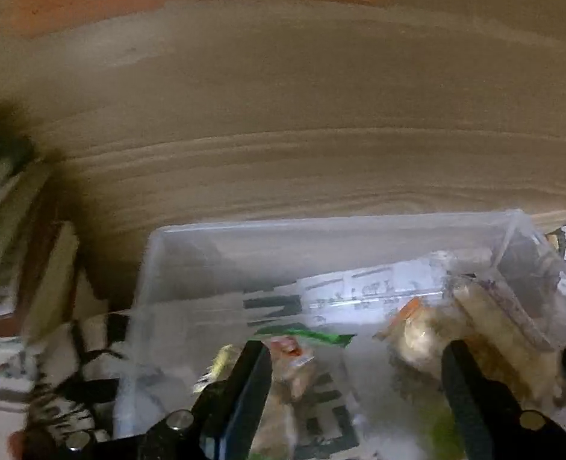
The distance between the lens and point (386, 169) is 240 mm.
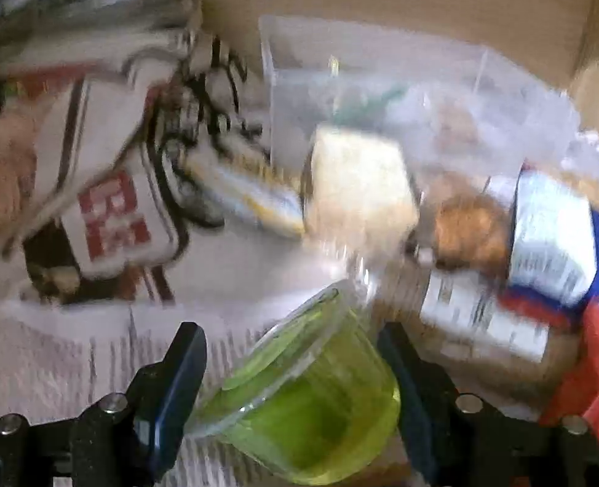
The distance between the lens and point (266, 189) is 187 mm.
